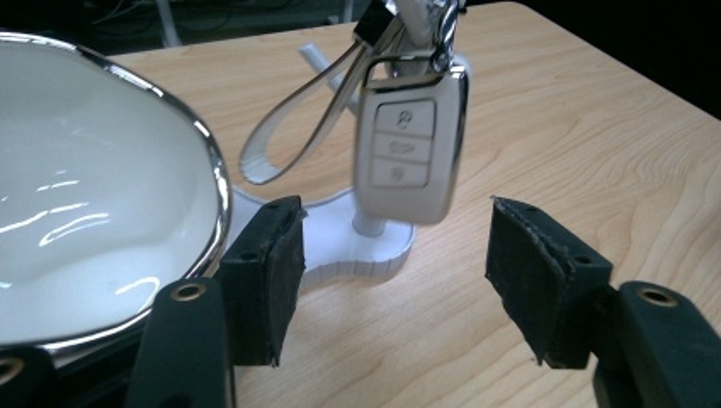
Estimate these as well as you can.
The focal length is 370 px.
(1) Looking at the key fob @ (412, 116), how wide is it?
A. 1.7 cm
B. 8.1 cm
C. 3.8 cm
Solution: C
